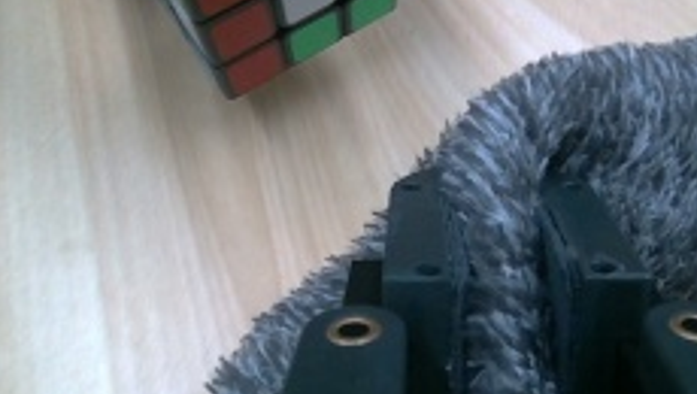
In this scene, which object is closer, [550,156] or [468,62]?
[550,156]

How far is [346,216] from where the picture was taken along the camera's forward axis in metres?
0.19

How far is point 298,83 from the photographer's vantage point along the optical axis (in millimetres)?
220

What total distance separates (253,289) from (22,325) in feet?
0.19

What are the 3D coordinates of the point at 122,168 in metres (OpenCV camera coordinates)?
(-0.067, -0.009, 0.208)

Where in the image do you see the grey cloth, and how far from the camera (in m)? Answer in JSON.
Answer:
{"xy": [686, 156], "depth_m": 0.103}

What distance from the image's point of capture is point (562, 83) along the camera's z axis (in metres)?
0.10

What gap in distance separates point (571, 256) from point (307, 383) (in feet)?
0.11

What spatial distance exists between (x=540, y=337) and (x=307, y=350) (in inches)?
1.18

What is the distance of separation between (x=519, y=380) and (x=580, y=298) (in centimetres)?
1.3

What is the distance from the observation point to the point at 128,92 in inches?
8.87

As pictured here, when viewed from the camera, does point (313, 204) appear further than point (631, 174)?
Yes

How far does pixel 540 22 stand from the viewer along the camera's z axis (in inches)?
8.94

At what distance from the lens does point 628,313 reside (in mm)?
70

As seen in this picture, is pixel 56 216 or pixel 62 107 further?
pixel 62 107

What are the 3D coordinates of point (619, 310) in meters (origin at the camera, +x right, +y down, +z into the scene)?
(0.030, 0.013, 0.070)

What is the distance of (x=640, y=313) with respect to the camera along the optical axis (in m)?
0.07

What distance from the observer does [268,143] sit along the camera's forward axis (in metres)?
0.21
